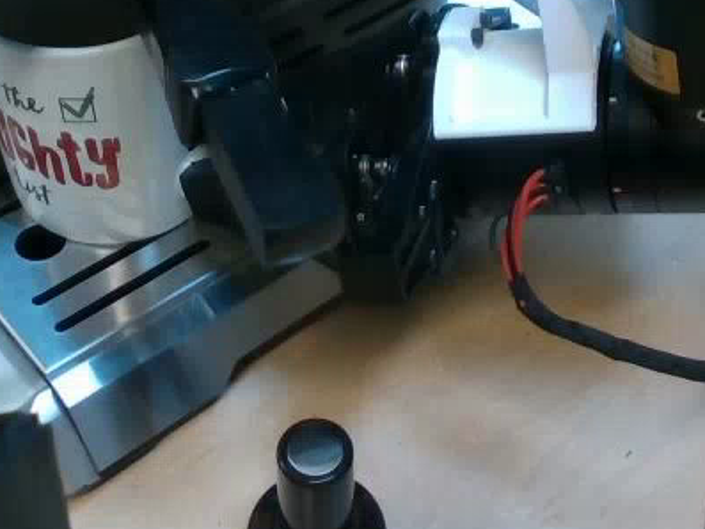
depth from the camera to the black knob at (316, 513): 0.35m
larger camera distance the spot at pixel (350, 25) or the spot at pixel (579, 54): the spot at pixel (350, 25)
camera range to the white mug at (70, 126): 0.36m
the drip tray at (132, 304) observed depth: 0.39m
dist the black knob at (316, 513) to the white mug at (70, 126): 0.15m
